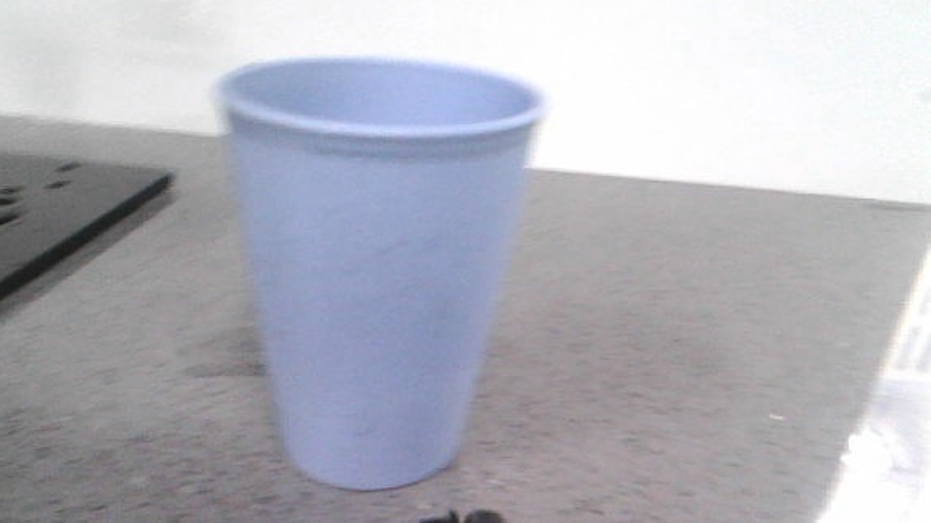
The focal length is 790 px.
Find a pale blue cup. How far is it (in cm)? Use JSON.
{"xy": [379, 167], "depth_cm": 16.7}
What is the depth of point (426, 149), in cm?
16.8
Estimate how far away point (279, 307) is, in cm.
19.1
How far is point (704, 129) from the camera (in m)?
0.520
